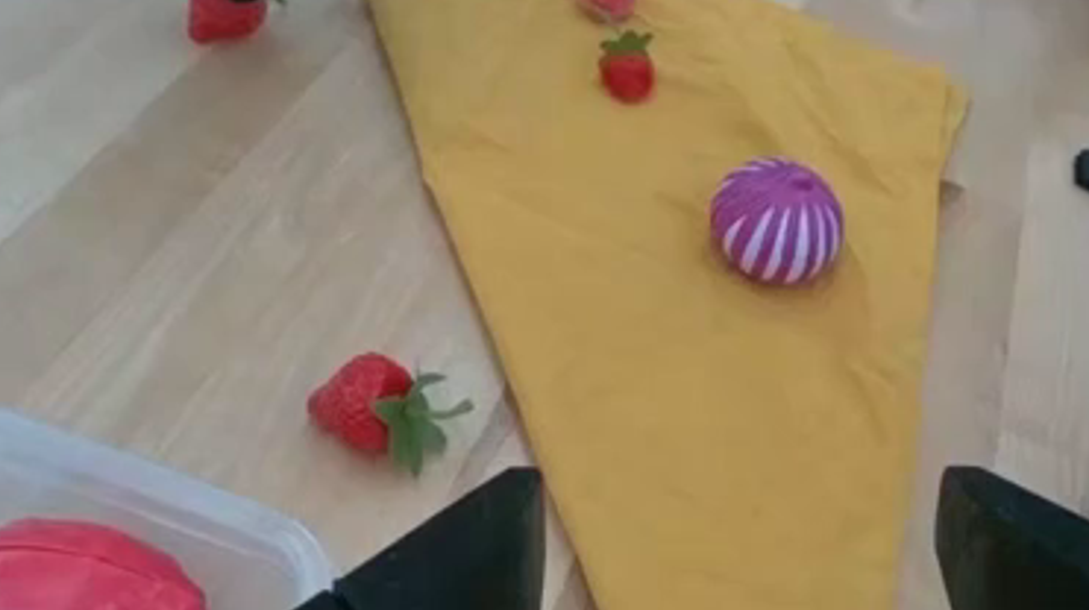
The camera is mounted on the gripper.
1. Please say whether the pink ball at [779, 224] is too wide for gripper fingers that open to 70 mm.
no
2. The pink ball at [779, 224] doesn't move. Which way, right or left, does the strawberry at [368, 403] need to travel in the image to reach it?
right
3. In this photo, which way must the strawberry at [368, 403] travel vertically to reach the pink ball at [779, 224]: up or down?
up
